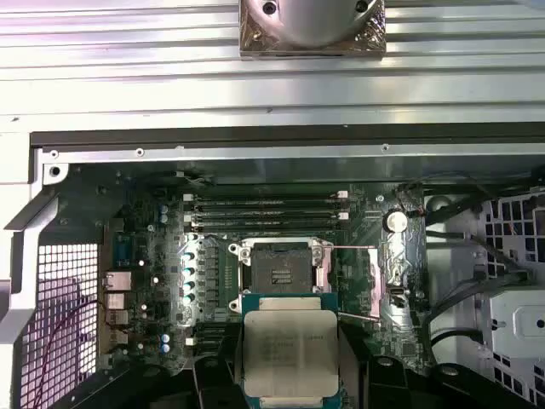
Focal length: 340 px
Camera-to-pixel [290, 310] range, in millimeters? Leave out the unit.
156

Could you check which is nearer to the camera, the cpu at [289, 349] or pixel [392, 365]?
pixel [392, 365]

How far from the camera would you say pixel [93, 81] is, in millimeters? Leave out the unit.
374

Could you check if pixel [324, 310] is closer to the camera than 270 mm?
yes

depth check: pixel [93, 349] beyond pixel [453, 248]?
no

